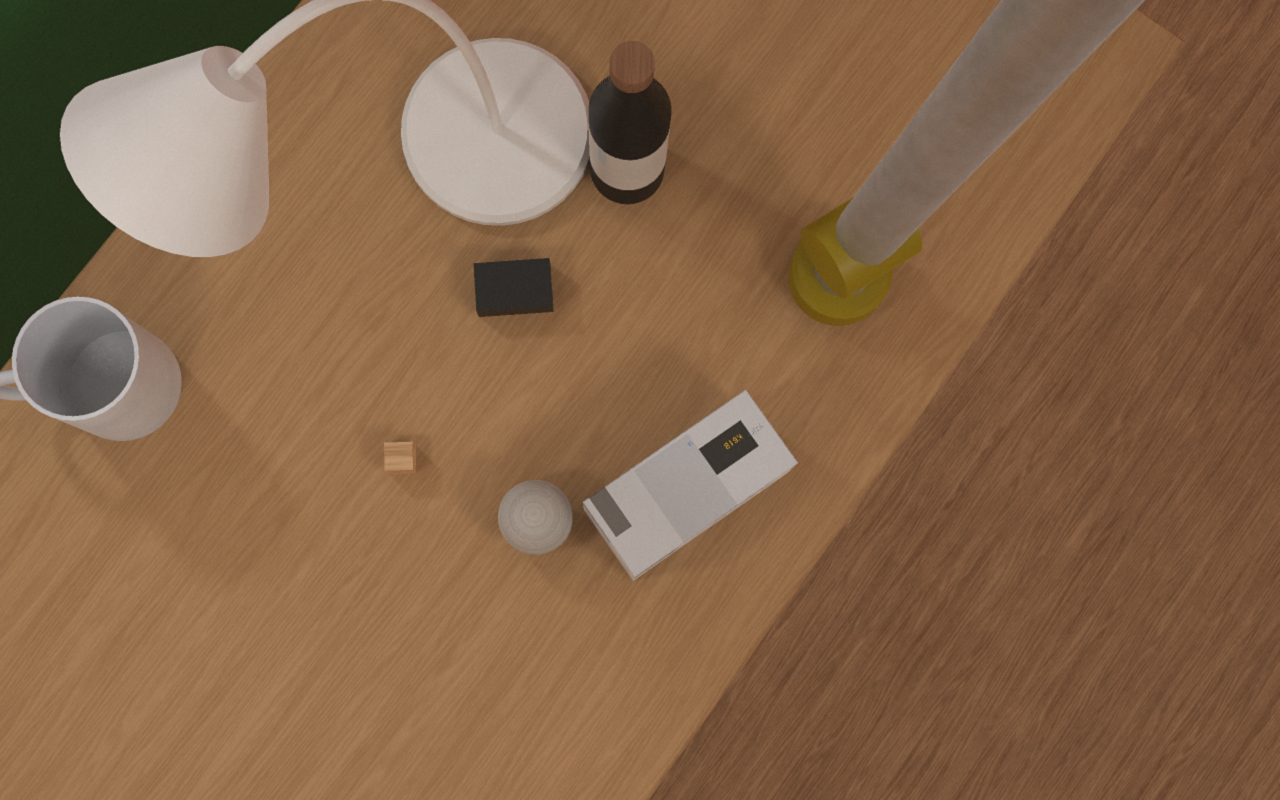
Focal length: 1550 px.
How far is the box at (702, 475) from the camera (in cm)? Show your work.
Real span ≈ 14.9 cm
Opposite edges: (606, 542), (772, 427)
Apparent span = √((772 − 606)² + (542 − 427)²) = 202 px
Depth = focal length × real span ÷ apparent span = 1550 × 14.9 ÷ 202 = 114.3 cm
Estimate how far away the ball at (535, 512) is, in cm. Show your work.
Real span ≈ 5.5 cm
Opposite edges: (535, 480), (535, 554)
Apparent span = 554 − 480 = 74 px
Depth = focal length × real span ÷ apparent span = 1550 × 5.5 ÷ 74 = 115.2 cm
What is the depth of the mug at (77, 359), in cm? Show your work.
Real span ≈ 13.1 cm
Opposite edges: (17, 336), (178, 399)
Apparent span = √((178 − 17)² + (399 − 336)²) = 173 px
Depth = focal length × real span ÷ apparent span = 1550 × 13.1 ÷ 173 = 117.4 cm
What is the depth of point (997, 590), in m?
2.042
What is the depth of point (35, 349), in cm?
113.4
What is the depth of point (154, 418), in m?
1.185
